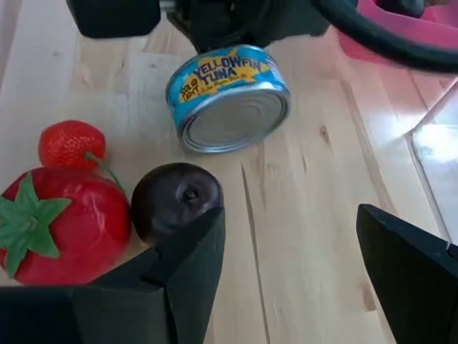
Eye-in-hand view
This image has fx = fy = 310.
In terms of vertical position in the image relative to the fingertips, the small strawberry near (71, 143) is further up.
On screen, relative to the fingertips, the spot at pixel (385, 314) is lower.
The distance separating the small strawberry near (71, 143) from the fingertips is 16.3 centimetres.
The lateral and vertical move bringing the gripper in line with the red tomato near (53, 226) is 11.2 centimetres left and 2.1 centimetres down.
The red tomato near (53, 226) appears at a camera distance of 14.5 centimetres.
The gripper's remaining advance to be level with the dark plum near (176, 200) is 6.5 centimetres.
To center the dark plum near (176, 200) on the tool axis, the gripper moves 6.3 centimetres left and 2.3 centimetres down.
